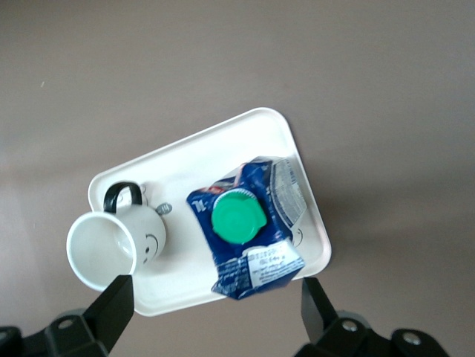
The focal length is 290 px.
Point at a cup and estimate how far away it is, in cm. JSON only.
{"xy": [113, 242], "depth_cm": 40.3}
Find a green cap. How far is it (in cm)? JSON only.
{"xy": [238, 216], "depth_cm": 17.7}
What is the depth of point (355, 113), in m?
0.340
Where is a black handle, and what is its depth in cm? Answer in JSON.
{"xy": [111, 196], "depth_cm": 34.2}
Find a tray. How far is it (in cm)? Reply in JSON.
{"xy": [177, 282], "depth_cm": 41.4}
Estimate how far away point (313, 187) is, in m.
0.359
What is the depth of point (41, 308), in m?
0.478
